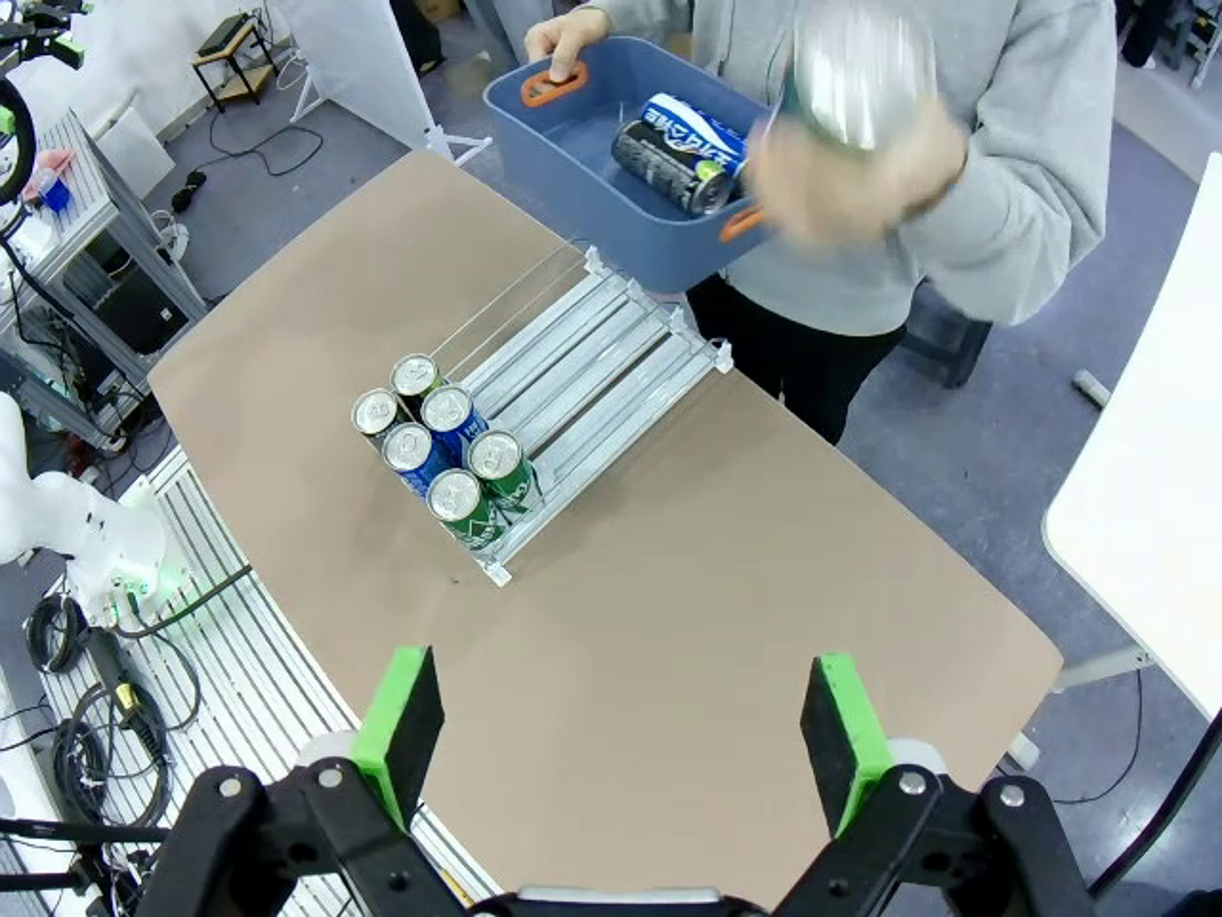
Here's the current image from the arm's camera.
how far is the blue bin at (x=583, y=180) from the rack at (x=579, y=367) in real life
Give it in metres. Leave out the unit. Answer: 0.297
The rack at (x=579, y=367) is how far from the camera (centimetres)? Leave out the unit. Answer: 82.4
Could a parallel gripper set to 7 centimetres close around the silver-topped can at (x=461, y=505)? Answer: yes
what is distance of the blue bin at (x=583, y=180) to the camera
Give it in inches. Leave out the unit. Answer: 21.8
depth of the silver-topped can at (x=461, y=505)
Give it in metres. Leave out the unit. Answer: 0.624
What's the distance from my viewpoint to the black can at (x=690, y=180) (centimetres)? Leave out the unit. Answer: 56.5
